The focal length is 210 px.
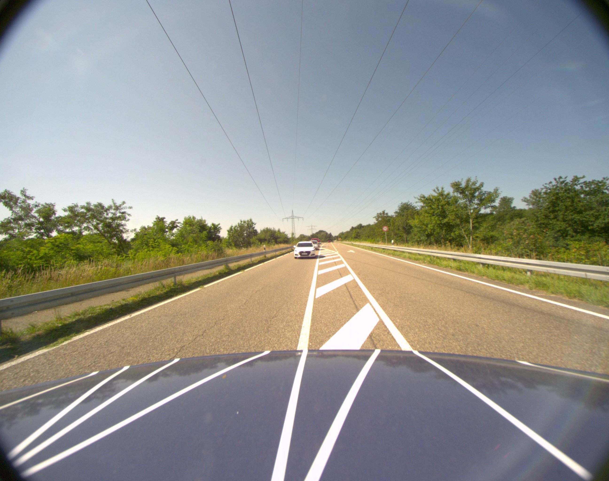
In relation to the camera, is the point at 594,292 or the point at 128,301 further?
the point at 128,301

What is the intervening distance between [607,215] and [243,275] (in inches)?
1311

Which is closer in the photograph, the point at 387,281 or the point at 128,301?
the point at 128,301

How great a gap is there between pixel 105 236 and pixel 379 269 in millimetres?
22531

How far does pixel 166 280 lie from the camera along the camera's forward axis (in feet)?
22.3

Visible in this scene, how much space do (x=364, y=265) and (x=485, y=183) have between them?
44.8ft

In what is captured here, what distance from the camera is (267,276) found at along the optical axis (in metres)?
10.1

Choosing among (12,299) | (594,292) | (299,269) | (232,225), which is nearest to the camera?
(594,292)

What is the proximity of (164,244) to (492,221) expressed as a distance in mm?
25189

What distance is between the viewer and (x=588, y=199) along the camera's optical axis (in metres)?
21.7

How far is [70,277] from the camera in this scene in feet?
25.0

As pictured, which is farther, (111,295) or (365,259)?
(365,259)

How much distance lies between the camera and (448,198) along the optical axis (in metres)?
20.6

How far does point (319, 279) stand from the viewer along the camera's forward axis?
888 centimetres

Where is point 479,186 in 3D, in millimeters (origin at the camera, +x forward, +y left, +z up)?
(17627, -14295, 4641)

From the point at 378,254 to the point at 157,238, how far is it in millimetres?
19219

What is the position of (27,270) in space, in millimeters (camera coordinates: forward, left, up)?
(8861, 11538, -1130)

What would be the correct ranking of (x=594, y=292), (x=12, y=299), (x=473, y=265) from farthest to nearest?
1. (x=473, y=265)
2. (x=12, y=299)
3. (x=594, y=292)

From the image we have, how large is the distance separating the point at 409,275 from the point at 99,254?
15081 millimetres

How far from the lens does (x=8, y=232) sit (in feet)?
42.9

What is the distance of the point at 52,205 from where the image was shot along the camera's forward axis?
14805 millimetres

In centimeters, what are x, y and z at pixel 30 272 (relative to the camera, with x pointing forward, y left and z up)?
(904, 1161, -124)

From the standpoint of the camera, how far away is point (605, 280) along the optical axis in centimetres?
459
